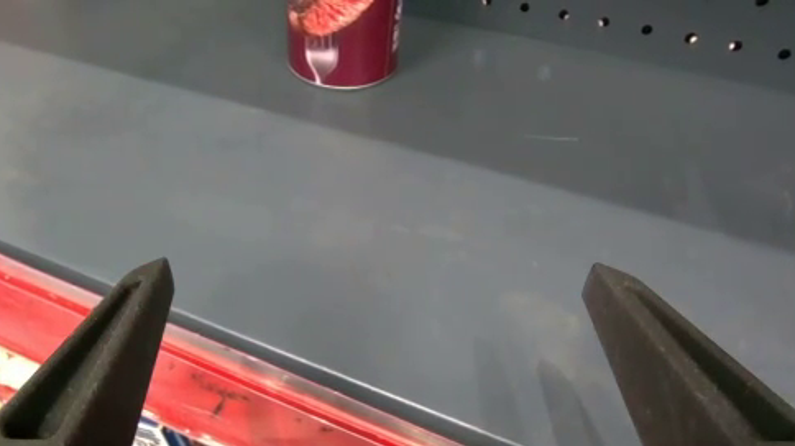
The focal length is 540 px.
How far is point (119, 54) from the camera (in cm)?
28.5
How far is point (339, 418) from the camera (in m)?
0.160
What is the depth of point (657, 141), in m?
0.235
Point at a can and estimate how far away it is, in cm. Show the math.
Position in the image: (344, 31)
Edge pixels: (288, 44), (398, 44)
Size in pixels = 398 − 288 = 110 px
True size ≈ 5.6 cm
Depth = focal length × true size ÷ size in pixels = 540 × 5.6 ÷ 110 = 27.5 cm
